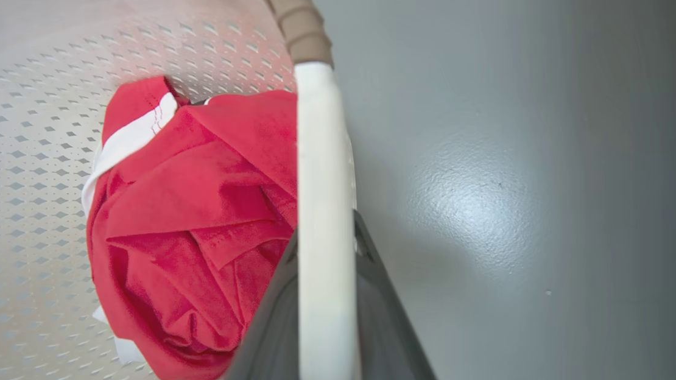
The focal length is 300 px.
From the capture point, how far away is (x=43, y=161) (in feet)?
0.62

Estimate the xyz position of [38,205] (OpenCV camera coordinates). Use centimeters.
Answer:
(-21.7, 1.1, 19.5)

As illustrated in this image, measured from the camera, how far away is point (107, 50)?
15.5cm

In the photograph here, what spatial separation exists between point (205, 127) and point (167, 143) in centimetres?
2.6

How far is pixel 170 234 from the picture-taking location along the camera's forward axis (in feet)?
0.49

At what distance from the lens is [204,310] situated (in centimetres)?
14.5

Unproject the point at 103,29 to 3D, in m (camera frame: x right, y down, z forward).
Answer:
(-0.120, -0.083, 0.142)

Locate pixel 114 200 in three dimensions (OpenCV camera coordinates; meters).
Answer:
(-0.128, 0.006, 0.160)

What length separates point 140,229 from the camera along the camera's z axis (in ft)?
0.47

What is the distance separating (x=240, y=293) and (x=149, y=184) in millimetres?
74

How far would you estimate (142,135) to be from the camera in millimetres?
169

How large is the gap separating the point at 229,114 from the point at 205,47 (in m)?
0.04

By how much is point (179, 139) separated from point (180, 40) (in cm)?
5.3

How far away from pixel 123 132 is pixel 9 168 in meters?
0.09

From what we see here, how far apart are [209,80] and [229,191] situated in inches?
3.28

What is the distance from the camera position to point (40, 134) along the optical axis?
7.18 inches

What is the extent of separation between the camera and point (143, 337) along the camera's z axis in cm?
15.2

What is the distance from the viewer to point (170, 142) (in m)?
0.16
